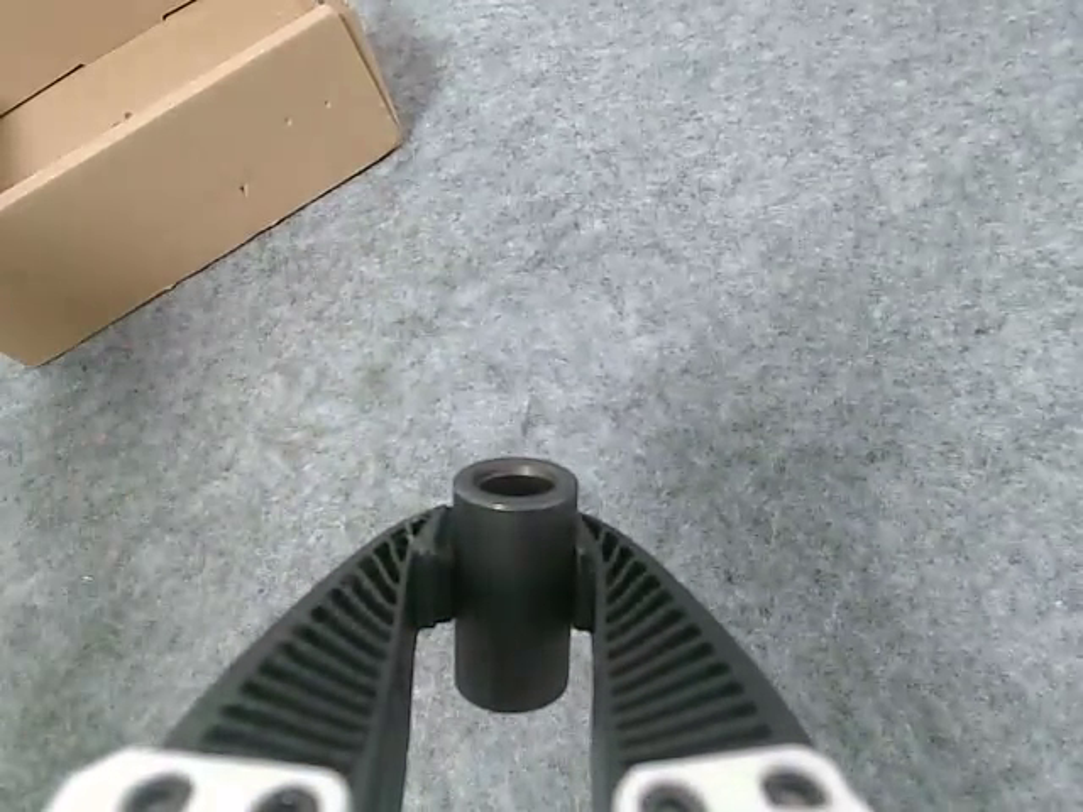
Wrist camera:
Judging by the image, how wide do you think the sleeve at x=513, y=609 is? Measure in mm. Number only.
19
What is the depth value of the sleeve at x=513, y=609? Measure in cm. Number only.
12.2
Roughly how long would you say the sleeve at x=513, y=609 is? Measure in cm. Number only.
4.3
